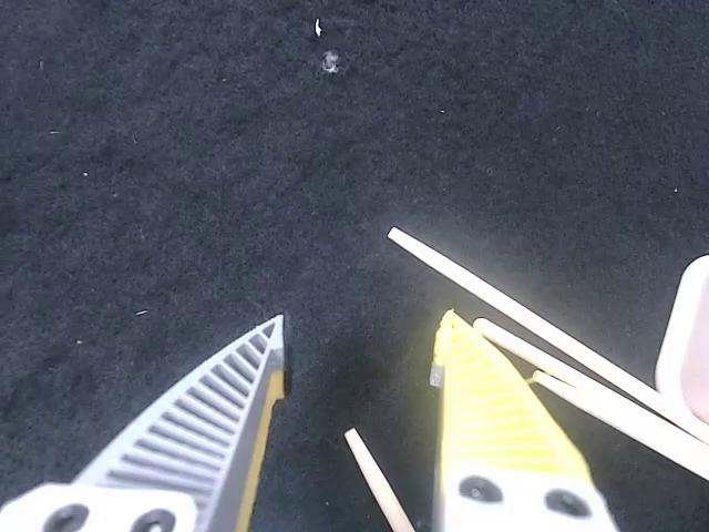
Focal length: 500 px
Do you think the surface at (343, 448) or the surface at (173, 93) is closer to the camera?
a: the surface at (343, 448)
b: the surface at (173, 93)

a

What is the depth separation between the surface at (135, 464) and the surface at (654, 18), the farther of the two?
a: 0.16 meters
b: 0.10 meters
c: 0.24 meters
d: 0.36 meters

a

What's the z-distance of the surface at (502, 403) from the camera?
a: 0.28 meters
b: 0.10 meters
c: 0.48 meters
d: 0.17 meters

b

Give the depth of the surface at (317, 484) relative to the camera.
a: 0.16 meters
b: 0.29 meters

a

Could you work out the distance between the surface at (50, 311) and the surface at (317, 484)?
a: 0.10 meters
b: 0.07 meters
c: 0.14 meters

a

